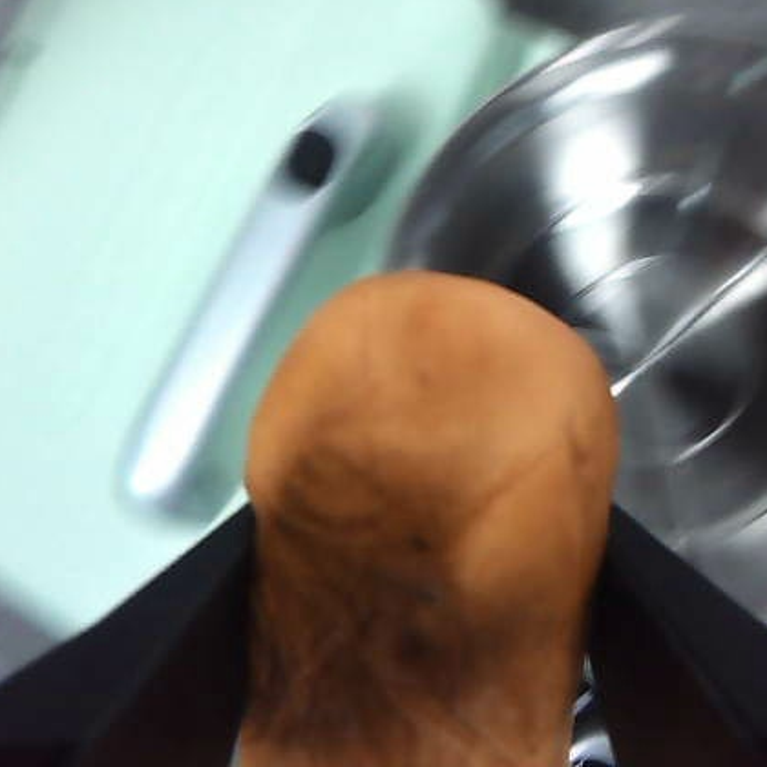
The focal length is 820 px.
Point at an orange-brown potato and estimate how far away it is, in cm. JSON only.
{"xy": [431, 455], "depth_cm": 9.8}
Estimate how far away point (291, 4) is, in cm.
28.8
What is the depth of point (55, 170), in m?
0.299
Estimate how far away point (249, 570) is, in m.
0.103
